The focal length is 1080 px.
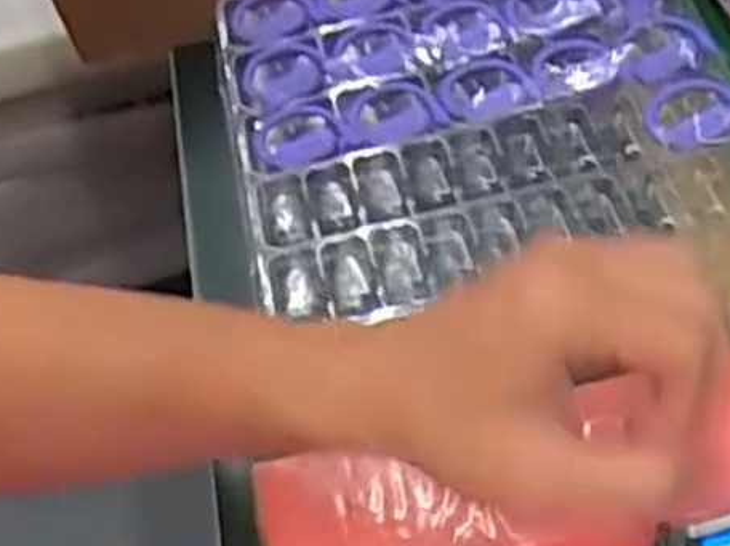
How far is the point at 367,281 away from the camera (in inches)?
19.60

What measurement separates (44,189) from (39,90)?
0.098m

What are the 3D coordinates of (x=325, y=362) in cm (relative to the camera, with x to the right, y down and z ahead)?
(-1.2, 3.0, 36.0)

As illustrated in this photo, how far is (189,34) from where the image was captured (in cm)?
63.9

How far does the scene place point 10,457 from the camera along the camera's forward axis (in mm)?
454

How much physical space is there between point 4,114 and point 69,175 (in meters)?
0.078

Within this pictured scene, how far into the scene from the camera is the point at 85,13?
2.103 ft

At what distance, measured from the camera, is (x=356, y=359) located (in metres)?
0.348

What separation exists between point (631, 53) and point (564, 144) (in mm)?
56

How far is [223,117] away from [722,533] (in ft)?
1.097

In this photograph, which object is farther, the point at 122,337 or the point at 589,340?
the point at 122,337

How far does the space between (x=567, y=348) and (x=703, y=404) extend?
1.87 inches

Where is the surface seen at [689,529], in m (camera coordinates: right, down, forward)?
(0.124, 0.099, 0.402)

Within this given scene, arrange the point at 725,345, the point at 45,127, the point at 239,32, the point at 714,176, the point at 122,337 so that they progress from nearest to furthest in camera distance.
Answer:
the point at 725,345, the point at 122,337, the point at 714,176, the point at 239,32, the point at 45,127

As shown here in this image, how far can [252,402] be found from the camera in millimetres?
382

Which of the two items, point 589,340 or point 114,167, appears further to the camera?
point 114,167

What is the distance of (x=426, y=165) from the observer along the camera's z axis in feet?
1.772

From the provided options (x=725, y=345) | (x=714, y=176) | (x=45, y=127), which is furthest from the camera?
(x=45, y=127)

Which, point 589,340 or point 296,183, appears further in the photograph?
point 296,183

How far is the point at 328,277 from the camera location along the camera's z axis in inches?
20.15

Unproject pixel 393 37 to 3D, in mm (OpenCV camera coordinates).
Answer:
(15, -124, 570)

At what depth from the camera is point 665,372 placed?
32.4cm

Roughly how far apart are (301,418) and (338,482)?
0.409 feet
